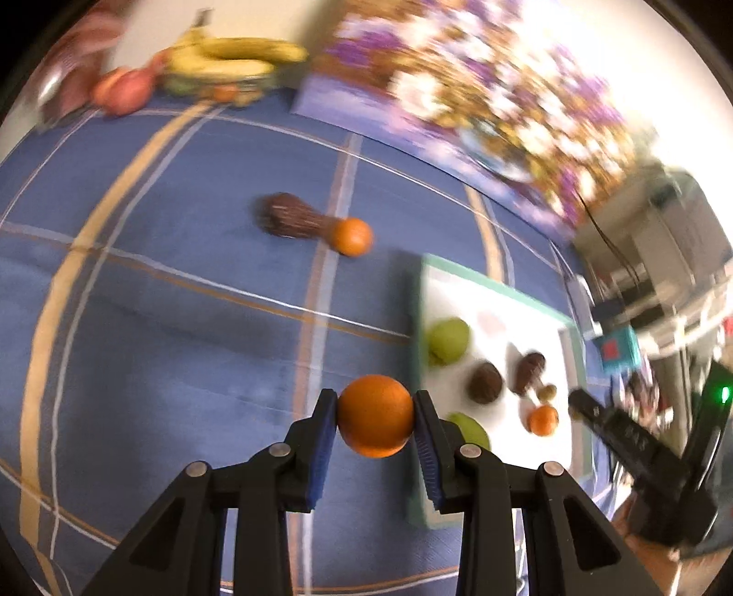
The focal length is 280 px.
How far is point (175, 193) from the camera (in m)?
0.187
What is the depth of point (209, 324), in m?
0.169
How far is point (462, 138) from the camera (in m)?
0.336
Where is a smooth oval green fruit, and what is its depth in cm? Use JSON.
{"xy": [449, 338], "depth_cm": 20.7}
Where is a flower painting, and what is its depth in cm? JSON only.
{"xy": [505, 133], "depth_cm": 32.1}
